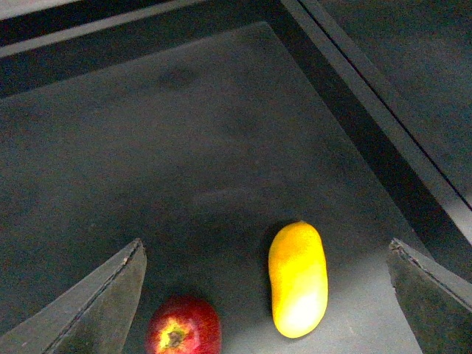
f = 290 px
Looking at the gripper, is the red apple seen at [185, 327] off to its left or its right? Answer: left
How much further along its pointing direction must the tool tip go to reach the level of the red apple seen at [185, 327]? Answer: 3.4 in
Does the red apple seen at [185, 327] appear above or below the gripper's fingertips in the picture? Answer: below
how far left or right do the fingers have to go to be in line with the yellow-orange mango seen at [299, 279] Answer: 2.2 in right
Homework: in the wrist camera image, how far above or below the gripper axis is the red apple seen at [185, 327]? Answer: 7.0 in down
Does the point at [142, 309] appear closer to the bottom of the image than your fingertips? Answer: yes
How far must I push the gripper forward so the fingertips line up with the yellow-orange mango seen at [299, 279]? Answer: 5.3 in
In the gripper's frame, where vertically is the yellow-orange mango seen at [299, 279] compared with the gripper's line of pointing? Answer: 6.7 in down
